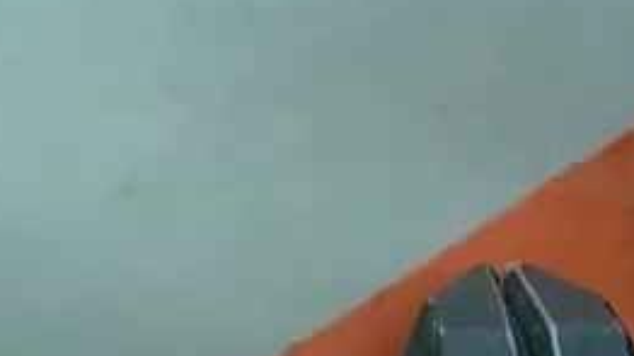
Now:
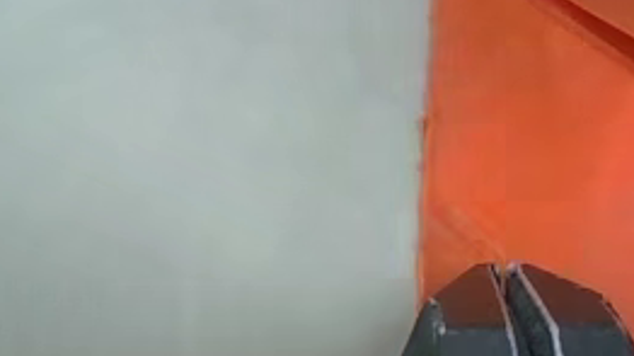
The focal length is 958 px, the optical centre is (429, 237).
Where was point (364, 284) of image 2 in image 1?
out of view
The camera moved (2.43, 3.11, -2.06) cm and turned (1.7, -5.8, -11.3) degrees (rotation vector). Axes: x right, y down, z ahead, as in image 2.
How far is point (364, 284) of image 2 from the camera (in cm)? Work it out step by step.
Match in image 1: out of view, so can't triangulate
Depth by eye ≈ 10.8 cm
